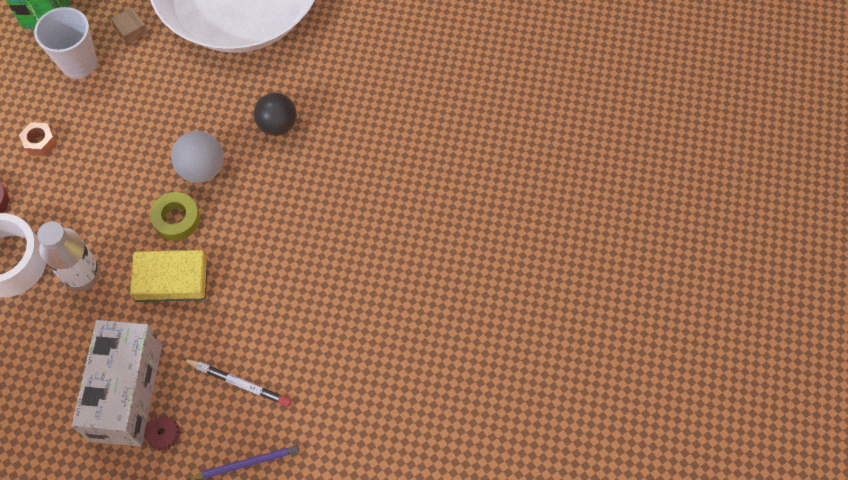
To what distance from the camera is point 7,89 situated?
1449mm

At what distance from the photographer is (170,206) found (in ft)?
4.487

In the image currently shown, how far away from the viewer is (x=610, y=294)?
1.331m

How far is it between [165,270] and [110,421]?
20.9cm

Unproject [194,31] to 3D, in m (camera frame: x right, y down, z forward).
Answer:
(-0.321, -0.292, 1.485)

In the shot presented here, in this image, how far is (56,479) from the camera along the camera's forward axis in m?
1.233

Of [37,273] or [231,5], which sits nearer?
[37,273]

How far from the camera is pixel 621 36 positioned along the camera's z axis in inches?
58.64

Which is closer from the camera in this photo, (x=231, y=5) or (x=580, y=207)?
(x=580, y=207)

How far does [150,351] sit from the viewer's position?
125.1 cm

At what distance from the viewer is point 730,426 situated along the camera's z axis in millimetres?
1263

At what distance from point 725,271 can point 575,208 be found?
0.205 m

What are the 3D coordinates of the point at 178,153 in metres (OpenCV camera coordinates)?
(-0.311, -0.110, 1.342)

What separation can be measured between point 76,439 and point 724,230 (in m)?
0.844

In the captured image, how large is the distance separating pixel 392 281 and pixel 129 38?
20.27 inches

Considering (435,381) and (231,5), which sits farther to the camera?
(231,5)

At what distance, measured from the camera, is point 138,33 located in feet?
4.842
